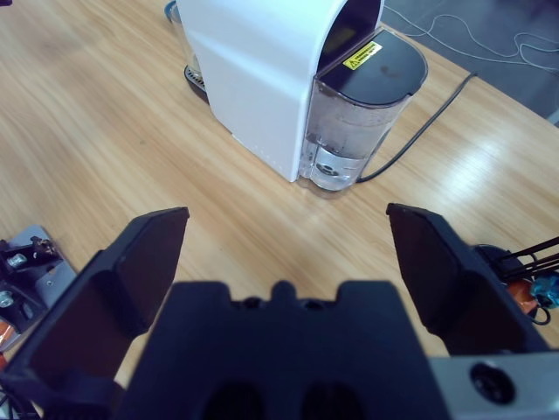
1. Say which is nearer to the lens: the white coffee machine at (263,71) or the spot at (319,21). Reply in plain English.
In the comparison between the white coffee machine at (263,71) and the spot at (319,21), the closer to the camera is the spot at (319,21).
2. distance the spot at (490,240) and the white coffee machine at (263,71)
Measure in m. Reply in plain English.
As the crow flies, the spot at (490,240) to the white coffee machine at (263,71) is 0.358 m.
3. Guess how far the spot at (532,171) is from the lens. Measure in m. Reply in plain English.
The spot at (532,171) has a depth from the camera of 0.400 m.
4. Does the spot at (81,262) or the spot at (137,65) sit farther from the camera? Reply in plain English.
Given the spot at (81,262) and the spot at (137,65), the farther one from the lens is the spot at (137,65).
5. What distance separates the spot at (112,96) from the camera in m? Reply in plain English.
The camera's distance to the spot at (112,96) comes out to 0.415 m.
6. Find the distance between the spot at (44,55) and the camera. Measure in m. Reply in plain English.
The range from the camera to the spot at (44,55) is 0.447 m.
